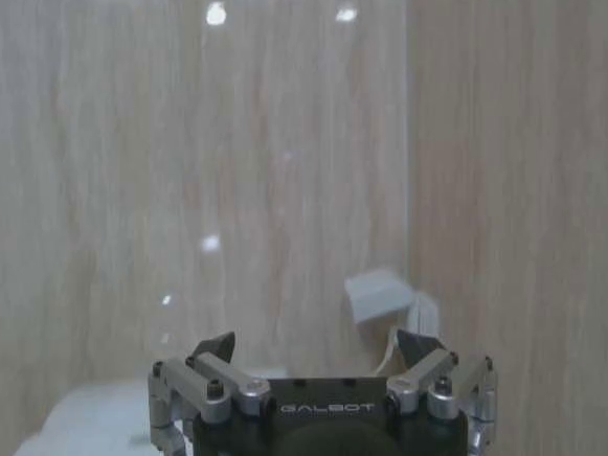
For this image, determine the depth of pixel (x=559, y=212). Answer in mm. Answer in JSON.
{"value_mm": 322}
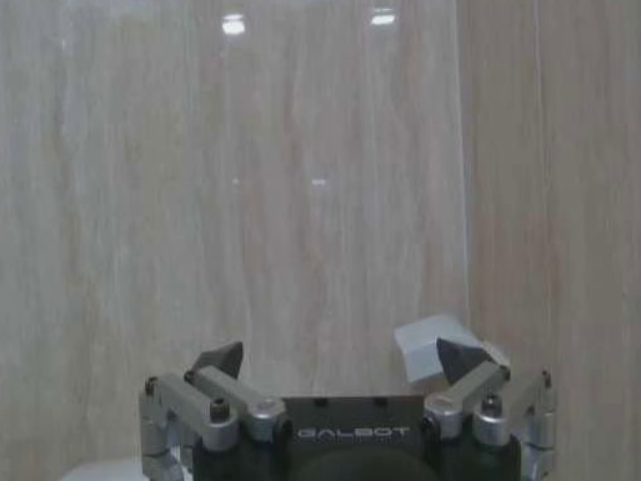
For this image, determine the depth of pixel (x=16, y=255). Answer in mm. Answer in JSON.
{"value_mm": 703}
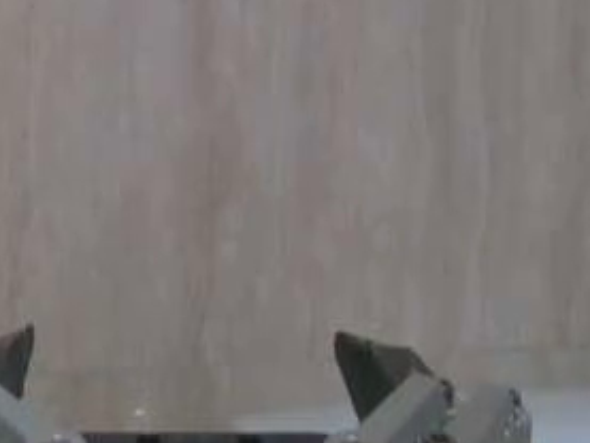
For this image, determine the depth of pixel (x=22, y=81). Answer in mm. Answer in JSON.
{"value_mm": 602}
